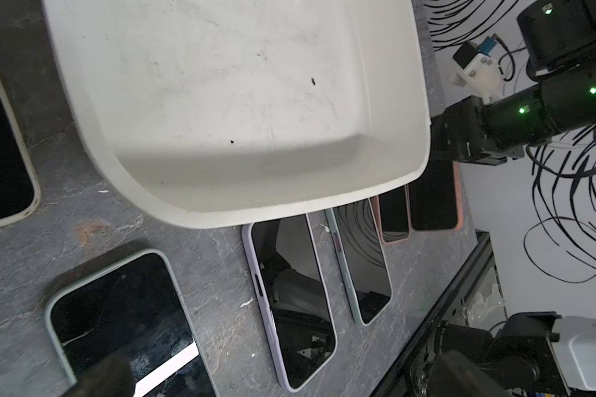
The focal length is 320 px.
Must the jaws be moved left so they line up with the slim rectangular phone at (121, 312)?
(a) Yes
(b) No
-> a
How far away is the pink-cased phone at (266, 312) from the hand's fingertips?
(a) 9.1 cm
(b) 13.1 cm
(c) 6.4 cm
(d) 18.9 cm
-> d
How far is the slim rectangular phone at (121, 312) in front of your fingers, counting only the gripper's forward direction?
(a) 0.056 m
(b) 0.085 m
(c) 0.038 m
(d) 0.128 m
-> b
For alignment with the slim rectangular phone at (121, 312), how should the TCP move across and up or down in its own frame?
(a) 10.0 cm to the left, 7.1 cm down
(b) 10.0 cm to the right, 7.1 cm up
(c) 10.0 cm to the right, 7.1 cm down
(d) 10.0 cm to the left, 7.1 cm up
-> a
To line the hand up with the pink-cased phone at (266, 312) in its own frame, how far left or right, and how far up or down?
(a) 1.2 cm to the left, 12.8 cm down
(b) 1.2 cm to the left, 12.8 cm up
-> a
